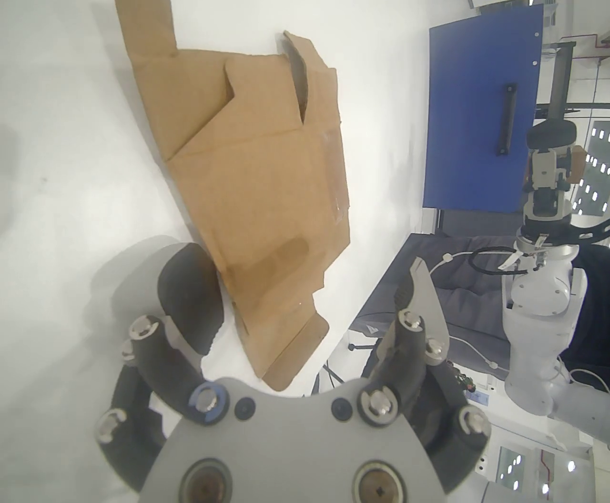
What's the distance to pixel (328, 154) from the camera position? 0.184 m.
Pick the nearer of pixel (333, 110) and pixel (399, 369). Pixel (399, 369).
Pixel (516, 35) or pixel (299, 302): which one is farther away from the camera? Pixel (516, 35).
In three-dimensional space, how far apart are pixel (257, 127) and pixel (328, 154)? 0.078 m.
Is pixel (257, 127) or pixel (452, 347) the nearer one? Pixel (257, 127).
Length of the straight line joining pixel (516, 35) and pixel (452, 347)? 0.789 m.
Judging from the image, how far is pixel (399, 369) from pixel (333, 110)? 0.186 m.
